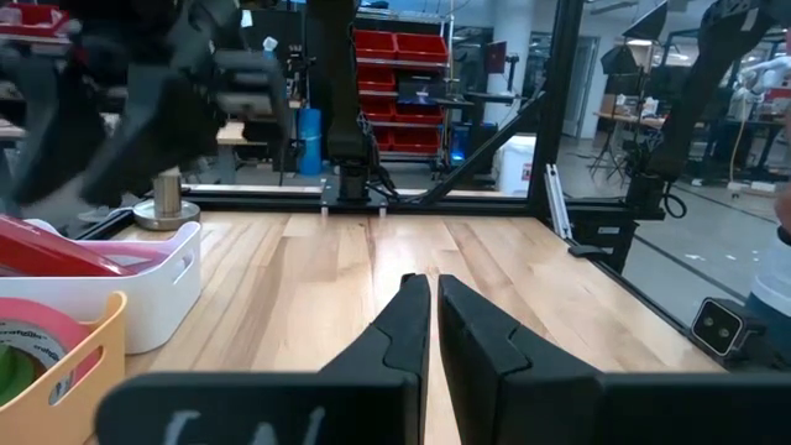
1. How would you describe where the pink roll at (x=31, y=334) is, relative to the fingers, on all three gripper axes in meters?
left: 0.264 / down: 0.108 / forward: 0.133
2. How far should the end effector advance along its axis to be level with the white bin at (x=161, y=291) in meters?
0.220
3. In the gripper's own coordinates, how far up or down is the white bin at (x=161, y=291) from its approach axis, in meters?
down: 0.123
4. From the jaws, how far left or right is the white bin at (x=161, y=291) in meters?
left: 0.226
